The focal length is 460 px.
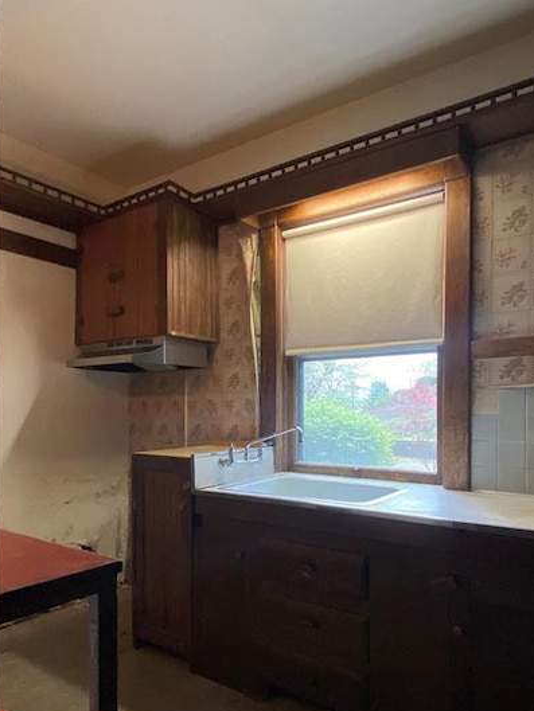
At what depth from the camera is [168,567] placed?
2.26 meters

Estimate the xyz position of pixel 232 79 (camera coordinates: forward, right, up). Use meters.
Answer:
(2.41, -0.13, 1.26)

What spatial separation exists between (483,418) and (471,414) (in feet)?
0.18

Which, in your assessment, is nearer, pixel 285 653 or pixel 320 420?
pixel 285 653

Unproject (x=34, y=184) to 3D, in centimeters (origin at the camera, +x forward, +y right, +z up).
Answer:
(286, -123, 89)

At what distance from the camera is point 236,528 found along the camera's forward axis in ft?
6.48

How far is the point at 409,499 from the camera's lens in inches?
68.8

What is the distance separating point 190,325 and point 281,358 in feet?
1.81

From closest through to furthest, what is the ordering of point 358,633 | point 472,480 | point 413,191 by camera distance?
1. point 358,633
2. point 472,480
3. point 413,191

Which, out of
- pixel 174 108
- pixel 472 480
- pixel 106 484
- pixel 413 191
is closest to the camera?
pixel 472 480

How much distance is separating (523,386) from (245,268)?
66.0 inches

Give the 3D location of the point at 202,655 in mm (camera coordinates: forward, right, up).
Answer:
(2024, -302, -1421)

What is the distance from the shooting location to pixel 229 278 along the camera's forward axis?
2889 millimetres

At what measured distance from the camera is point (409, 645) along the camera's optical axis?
1416 mm

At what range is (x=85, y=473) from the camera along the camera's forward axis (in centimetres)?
314

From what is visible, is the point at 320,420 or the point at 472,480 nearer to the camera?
the point at 472,480

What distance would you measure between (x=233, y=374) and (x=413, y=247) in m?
1.25

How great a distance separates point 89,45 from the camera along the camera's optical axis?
2.27 metres

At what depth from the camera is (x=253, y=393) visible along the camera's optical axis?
8.84 ft

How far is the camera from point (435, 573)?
139 centimetres

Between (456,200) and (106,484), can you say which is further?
(106,484)

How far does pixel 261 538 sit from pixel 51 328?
201cm

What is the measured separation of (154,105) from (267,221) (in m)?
0.77
